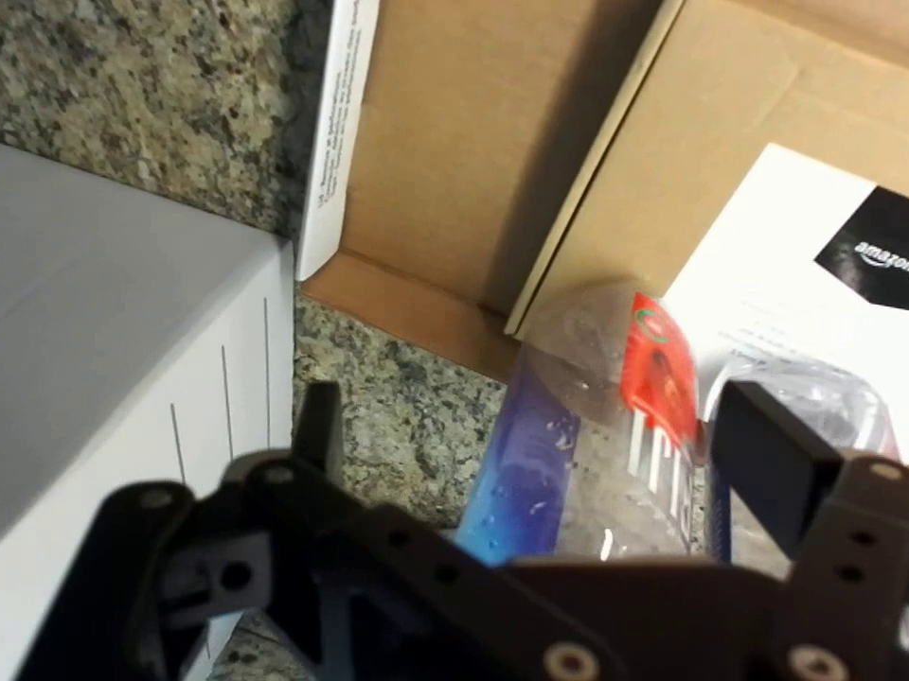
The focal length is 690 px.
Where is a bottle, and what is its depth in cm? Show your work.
Position in the image: (586, 469)
Edge pixels: (497, 418), (696, 434)
Span in pixels = √((696 - 497)² + (434 - 418)²) = 200 px
Physical span ≈ 6.5 cm
Distance = focal length × physical span / span in pixels = 690 × 6.5 / 200 = 22.4 cm
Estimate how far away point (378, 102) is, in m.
0.309
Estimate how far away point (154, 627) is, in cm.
8.3
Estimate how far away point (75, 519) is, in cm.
26.3
